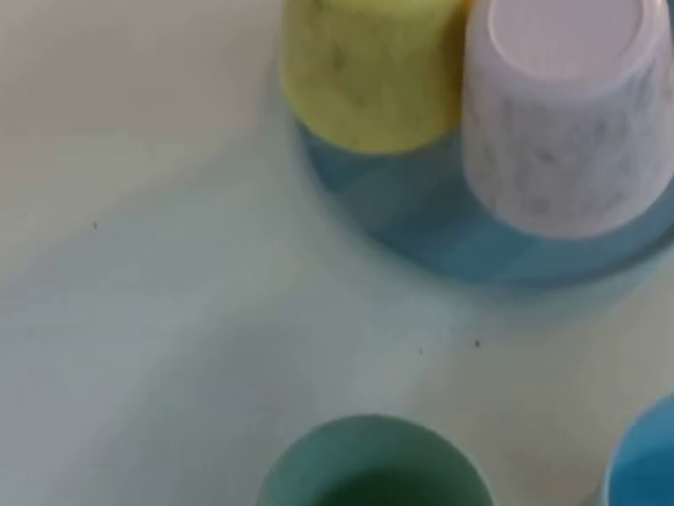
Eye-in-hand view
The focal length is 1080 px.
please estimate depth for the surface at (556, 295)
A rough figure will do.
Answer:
45cm from the camera.
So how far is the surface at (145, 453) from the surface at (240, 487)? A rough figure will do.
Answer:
Estimated: 4cm.
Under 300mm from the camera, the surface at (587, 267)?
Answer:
Nope.
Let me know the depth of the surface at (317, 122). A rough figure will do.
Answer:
39cm from the camera.
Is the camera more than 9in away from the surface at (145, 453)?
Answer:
Yep.
